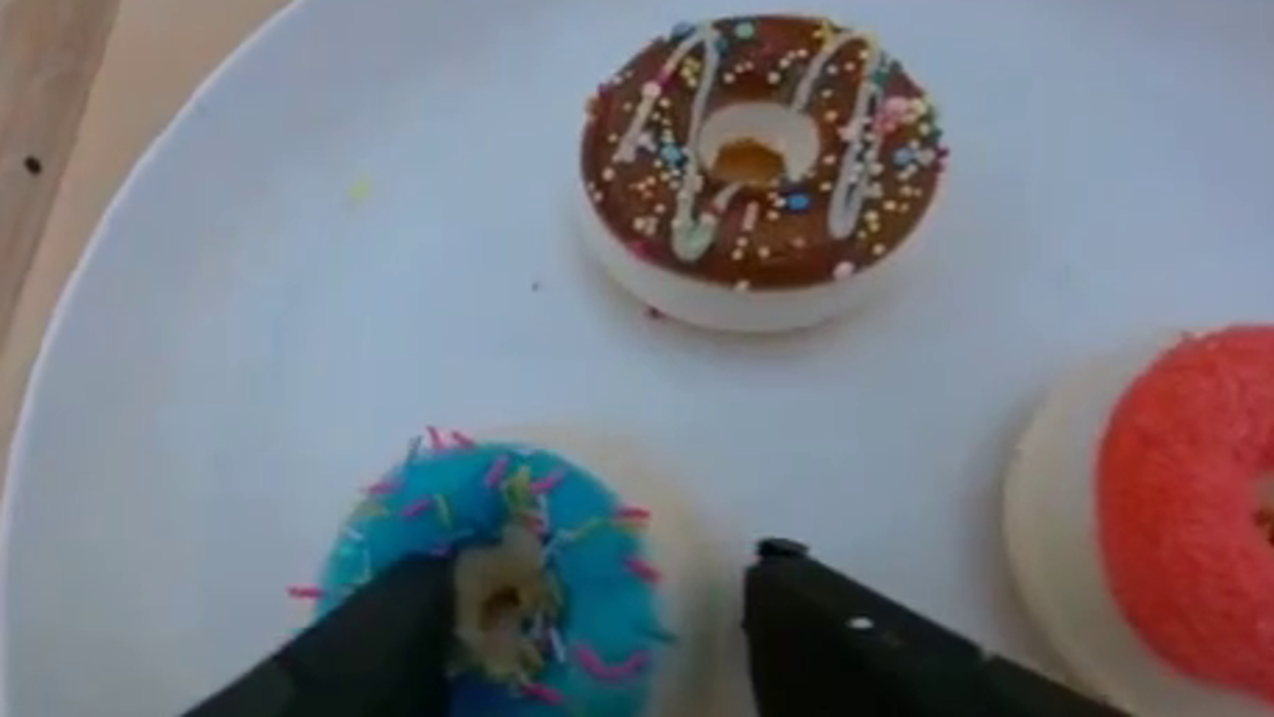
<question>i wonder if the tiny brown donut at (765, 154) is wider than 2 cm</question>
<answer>Yep.</answer>
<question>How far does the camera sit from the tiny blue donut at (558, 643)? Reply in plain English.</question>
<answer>From the lens, the tiny blue donut at (558, 643) is about 9.3 cm away.</answer>
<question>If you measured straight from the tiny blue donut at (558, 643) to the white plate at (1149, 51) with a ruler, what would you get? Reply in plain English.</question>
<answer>The tiny blue donut at (558, 643) and the white plate at (1149, 51) are 10.3 cm apart.</answer>
